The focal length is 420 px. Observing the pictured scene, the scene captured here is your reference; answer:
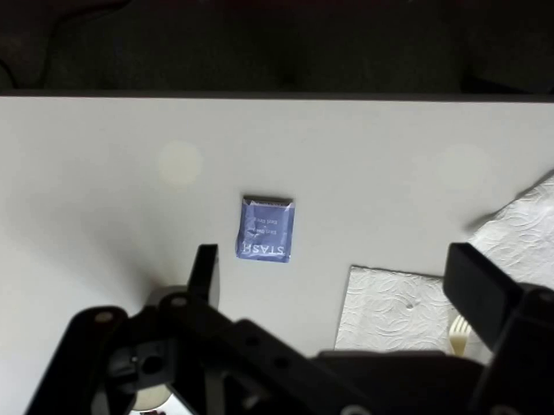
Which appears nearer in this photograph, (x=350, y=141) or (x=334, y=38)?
(x=350, y=141)

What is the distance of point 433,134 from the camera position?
0.461m

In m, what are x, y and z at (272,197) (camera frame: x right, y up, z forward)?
(-0.006, 0.012, 0.489)

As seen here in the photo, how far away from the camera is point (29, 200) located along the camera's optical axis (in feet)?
1.643

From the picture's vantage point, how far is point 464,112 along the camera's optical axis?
454 mm

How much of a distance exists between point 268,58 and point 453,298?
109.5 centimetres

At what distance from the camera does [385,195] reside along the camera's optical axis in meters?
0.483

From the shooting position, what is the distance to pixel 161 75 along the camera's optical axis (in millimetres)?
1179

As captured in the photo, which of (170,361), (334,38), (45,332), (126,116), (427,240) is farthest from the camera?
(334,38)

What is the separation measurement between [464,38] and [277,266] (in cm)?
94.1

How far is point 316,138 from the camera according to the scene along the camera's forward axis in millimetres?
466

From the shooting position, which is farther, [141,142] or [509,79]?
[509,79]

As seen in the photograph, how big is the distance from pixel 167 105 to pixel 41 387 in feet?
1.352

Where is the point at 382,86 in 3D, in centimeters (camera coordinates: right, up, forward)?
(28.5, 32.9, 117.1)

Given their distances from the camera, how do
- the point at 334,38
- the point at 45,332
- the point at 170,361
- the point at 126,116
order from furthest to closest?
the point at 334,38
the point at 45,332
the point at 126,116
the point at 170,361

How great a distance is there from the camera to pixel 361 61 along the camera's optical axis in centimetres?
115.4

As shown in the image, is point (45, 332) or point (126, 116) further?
point (45, 332)

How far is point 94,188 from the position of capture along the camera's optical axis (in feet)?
1.615

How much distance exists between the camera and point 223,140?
1.543 feet

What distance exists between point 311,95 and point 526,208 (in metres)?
0.268

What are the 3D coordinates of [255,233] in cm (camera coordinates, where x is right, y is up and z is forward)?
(-2.5, -3.0, 49.7)

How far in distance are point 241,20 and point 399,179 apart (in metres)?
0.837

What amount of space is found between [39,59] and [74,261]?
922 mm
